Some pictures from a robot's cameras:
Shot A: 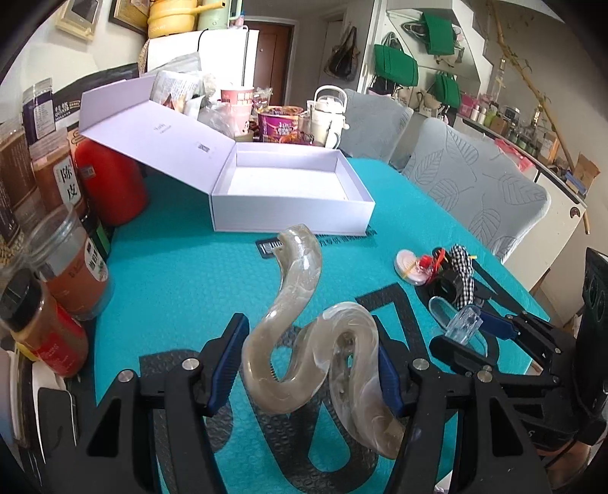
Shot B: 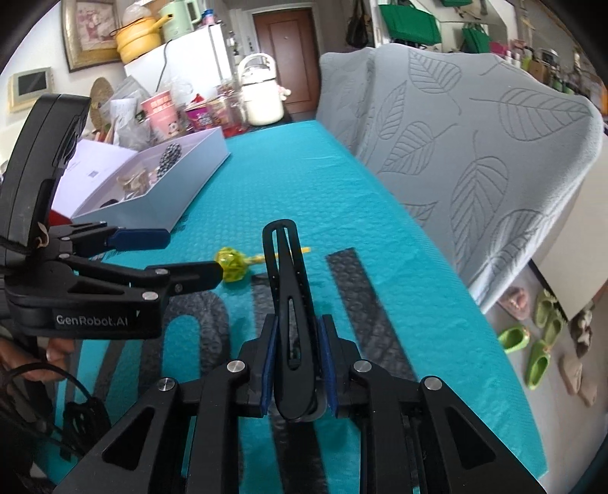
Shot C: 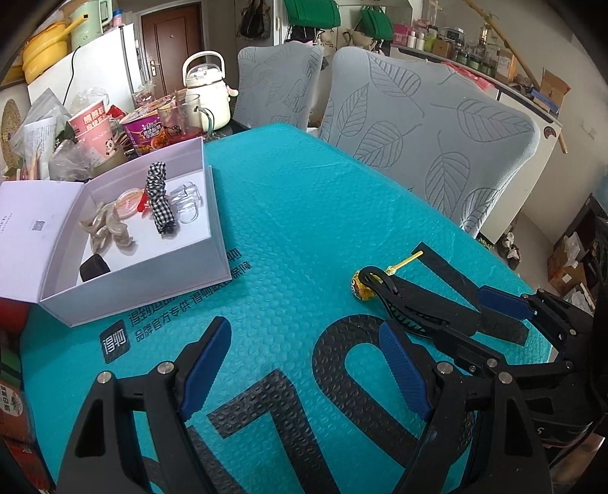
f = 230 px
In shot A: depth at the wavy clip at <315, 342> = 8.5 centimetres.
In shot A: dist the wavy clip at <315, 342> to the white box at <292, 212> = 22.2 centimetres.
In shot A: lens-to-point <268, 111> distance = 52.6 centimetres.
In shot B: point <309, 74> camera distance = 279.5 centimetres.
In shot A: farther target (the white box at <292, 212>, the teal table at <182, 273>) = The white box.
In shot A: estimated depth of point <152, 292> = 21.1 centimetres.
